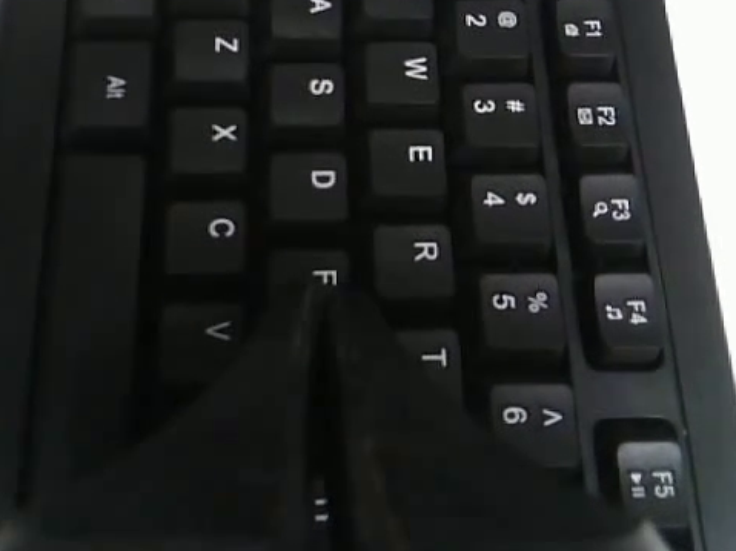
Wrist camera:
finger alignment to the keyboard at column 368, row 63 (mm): right 10; up 40
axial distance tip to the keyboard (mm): 49
